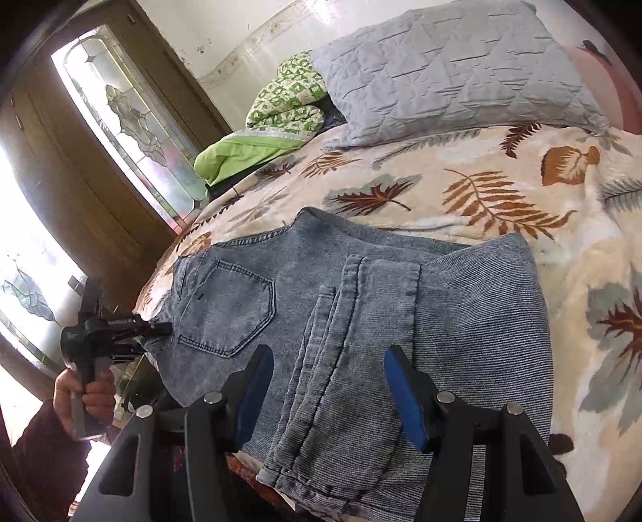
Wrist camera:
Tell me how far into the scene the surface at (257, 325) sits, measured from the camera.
The camera is 22.9 centimetres from the surface at (257, 325).
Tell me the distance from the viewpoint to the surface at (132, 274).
83.0 centimetres or so.
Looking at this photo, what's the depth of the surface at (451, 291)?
Looks like 15.7 centimetres.
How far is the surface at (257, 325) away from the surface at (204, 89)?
Close to 138.9 centimetres.
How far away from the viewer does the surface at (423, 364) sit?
13.4 centimetres, roughly.
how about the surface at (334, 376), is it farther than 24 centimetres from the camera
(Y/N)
N
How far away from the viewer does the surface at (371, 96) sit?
I'd say 40.1 centimetres.
